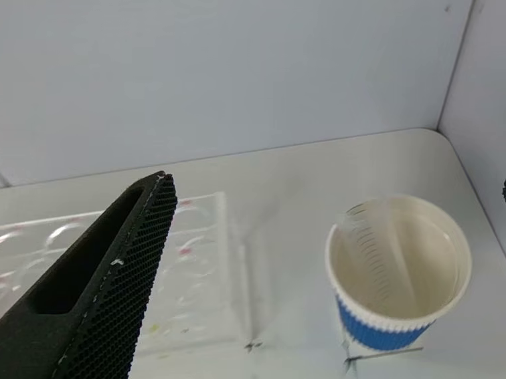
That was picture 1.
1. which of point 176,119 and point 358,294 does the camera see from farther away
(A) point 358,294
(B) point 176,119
(B) point 176,119
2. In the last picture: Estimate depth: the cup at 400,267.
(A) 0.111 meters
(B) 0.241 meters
(B) 0.241 meters
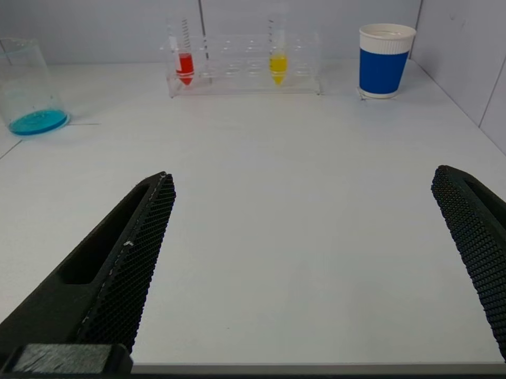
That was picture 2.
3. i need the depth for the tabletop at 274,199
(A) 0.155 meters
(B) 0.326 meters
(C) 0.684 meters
(B) 0.326 meters
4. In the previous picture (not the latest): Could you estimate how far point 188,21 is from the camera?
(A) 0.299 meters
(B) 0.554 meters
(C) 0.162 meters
(A) 0.299 meters
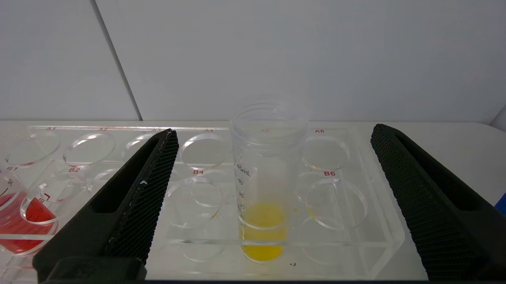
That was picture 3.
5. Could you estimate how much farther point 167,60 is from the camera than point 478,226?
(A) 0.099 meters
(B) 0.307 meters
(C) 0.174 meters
(C) 0.174 meters
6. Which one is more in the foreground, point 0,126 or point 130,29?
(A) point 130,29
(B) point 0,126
(A) point 130,29
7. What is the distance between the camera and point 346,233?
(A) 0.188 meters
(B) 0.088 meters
(A) 0.188 meters
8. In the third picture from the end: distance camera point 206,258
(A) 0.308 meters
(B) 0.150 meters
(A) 0.308 meters
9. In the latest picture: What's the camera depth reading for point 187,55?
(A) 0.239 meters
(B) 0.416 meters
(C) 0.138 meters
(A) 0.239 meters
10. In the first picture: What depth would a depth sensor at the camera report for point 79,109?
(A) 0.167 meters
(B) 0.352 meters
(B) 0.352 meters
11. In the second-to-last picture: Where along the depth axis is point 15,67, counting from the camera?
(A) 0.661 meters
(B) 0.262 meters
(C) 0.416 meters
(C) 0.416 meters
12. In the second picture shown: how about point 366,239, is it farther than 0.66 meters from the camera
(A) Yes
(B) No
(B) No
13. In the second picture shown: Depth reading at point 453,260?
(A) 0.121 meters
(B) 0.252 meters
(B) 0.252 meters
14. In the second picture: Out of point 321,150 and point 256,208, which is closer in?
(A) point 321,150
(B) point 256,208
(B) point 256,208
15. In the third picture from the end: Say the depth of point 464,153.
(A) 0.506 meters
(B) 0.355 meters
(B) 0.355 meters
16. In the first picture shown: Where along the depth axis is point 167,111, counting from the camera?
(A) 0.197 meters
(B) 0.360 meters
(B) 0.360 meters
